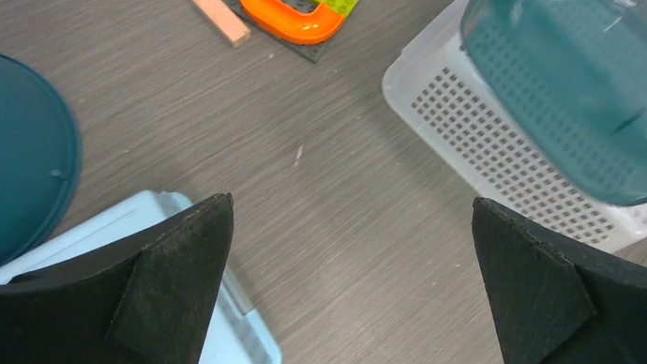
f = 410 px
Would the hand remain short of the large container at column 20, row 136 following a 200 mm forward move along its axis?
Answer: No.
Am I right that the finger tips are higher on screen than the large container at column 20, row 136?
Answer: No.
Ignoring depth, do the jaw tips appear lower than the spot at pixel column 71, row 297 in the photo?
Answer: No.
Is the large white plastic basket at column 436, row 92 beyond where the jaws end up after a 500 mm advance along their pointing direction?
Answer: No.
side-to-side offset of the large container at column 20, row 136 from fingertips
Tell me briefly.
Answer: Roughly 275 mm to the left.
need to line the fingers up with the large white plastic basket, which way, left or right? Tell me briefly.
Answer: Right for the large white plastic basket.
